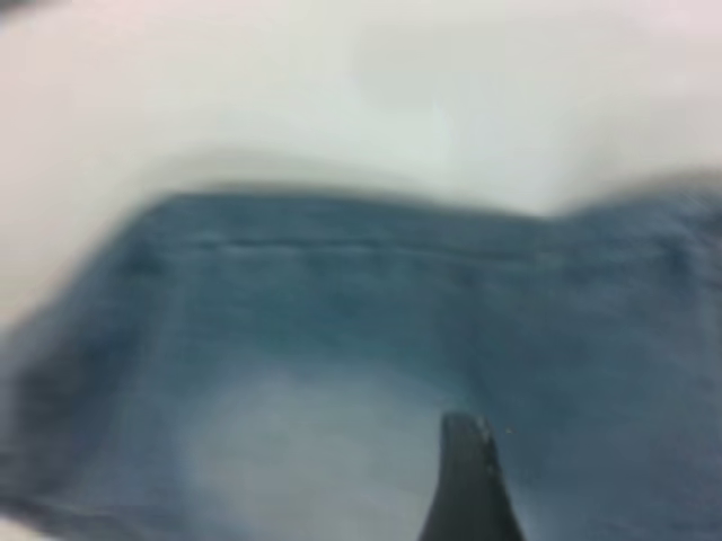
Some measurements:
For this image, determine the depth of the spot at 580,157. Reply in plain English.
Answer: The spot at 580,157 is at a depth of 247 millimeters.
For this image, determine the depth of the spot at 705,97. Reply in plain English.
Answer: The spot at 705,97 is at a depth of 220 millimeters.
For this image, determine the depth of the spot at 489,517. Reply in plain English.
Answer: The spot at 489,517 is at a depth of 89 millimeters.
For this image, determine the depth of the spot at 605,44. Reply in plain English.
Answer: The spot at 605,44 is at a depth of 233 millimeters.
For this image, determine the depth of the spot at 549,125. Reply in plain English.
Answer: The spot at 549,125 is at a depth of 251 millimeters.
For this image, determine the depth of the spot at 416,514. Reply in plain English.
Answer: The spot at 416,514 is at a depth of 290 millimeters.
